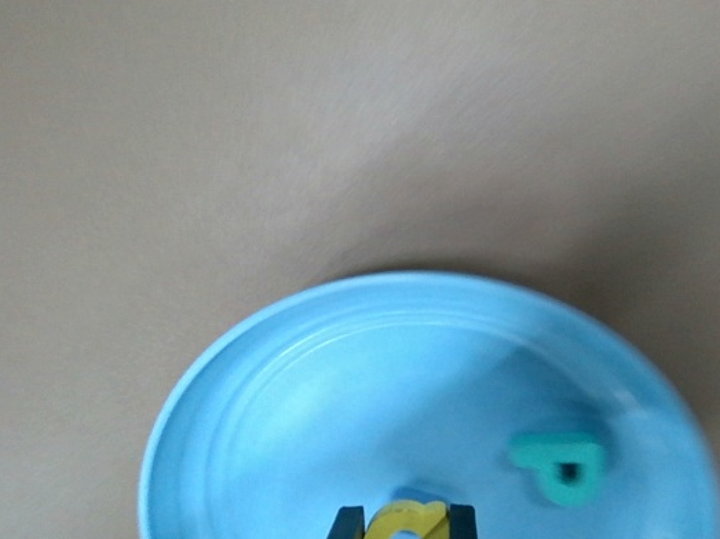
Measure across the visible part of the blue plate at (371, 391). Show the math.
Real size ≈ 17.8 cm
Edge pixels: (157, 420), (713, 469)
Apparent size = √((713 - 157)² + (469 - 420)²) = 558 px
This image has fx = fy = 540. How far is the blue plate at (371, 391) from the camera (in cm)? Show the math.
Distance = focal length · real size / apparent size = 540 · 17.8 / 558 = 17.2 cm
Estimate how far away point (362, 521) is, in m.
0.16
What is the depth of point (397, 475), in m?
0.20
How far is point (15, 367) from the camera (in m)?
0.20
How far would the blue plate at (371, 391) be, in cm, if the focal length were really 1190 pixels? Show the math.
Distance = focal length · real size / apparent size = 1190 · 17.8 / 558 = 38.0 cm
